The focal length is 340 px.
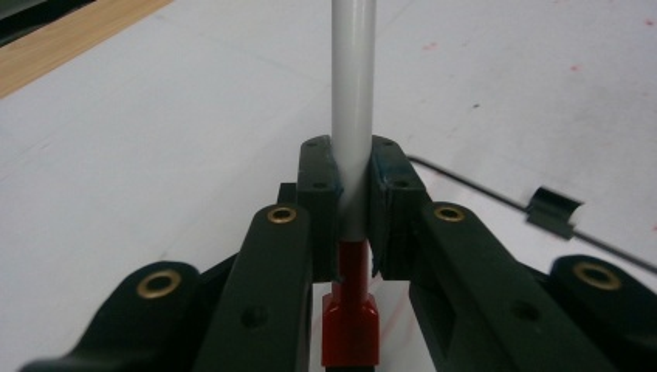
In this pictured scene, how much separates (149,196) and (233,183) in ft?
0.123

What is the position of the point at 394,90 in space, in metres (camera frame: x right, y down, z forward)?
(0.036, -0.053, 0.186)

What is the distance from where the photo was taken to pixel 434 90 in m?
0.185

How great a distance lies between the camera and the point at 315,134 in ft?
0.554

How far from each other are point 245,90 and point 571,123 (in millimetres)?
172

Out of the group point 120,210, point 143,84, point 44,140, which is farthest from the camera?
point 143,84

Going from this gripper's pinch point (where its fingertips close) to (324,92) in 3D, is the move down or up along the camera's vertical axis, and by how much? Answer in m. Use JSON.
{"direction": "up", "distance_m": 0.048}

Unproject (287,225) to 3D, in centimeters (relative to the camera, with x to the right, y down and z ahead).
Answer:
(-0.8, 0.8, 6.9)

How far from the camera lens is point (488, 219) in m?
0.134

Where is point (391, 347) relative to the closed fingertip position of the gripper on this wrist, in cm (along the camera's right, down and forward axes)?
(1.6, 5.7, 0.1)

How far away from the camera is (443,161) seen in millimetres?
156

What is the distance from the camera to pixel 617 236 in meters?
0.133

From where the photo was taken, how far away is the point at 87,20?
0.271 m

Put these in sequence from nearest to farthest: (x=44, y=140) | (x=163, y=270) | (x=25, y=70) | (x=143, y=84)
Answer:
(x=163, y=270)
(x=44, y=140)
(x=143, y=84)
(x=25, y=70)

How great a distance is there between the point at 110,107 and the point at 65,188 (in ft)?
0.177

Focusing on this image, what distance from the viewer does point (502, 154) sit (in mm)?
158

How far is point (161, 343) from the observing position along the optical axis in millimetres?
47

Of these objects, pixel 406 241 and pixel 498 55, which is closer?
pixel 406 241

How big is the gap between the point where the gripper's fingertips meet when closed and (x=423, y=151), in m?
0.067

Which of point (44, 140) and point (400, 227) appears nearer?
point (400, 227)

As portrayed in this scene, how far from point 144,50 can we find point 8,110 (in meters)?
0.081

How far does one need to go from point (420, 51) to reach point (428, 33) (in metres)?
0.022

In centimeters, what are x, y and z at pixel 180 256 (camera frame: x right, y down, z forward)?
(-5.9, 2.8, 13.3)

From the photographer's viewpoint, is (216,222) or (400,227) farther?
(216,222)

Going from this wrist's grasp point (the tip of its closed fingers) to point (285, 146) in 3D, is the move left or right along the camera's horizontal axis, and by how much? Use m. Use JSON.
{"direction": "left", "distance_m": 0.026}

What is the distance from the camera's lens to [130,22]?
0.256 meters

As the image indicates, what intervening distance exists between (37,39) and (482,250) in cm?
34.6
